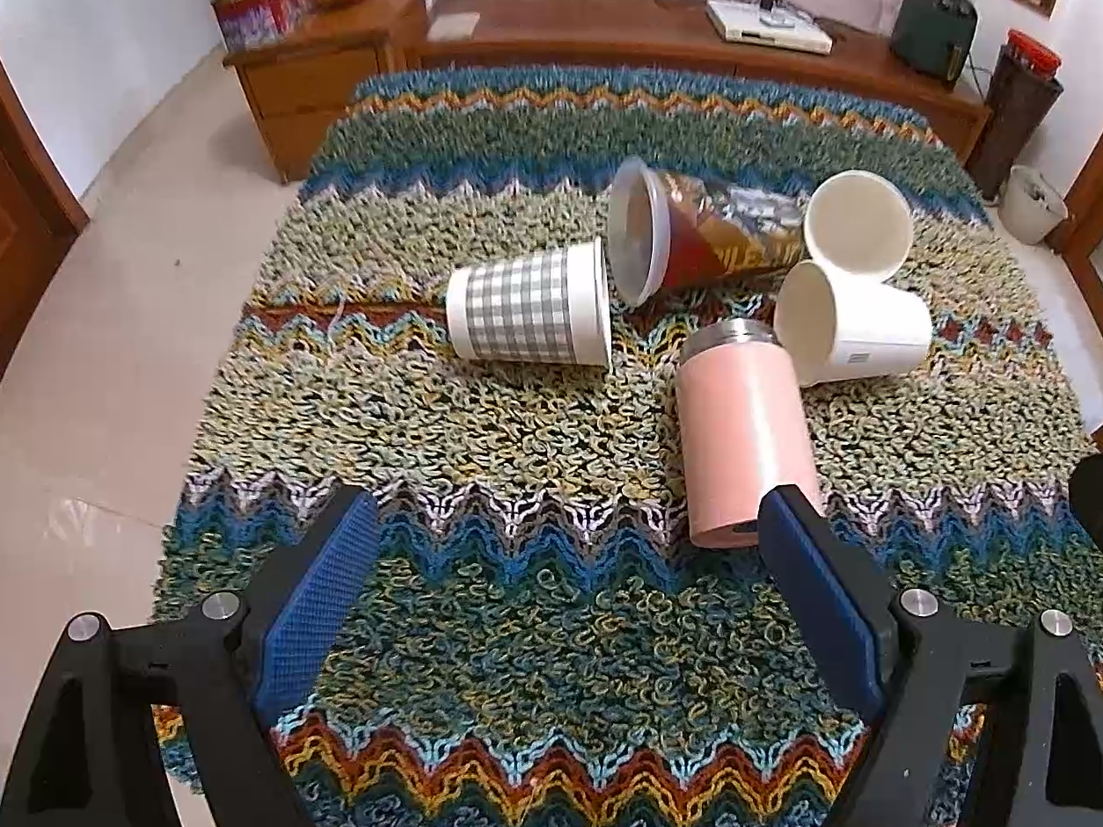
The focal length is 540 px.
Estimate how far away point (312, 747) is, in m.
0.195
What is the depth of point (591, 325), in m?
0.271
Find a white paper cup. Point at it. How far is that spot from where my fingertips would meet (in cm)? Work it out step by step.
Where the fingertips would meet: at (563, 487), depth: about 13.1 cm
White paper cup: at (534, 308), depth: about 27.5 cm
Forward = object depth - fingertip depth = 27.5 - 13.1 = 14.4 cm
Right of the fingertips: about -1.5 cm
Down from the fingertips: about -5.4 cm
Distance = sqrt(forward^2 + right^2 + down^2) = sqrt(14.4^2 + (-1.5)^2 + (-5.4)^2) = 15.5 cm
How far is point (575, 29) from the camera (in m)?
1.233
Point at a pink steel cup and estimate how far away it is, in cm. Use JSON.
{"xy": [744, 427], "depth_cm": 23.4}
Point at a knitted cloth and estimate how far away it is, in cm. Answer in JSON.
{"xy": [558, 701], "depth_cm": 21.6}
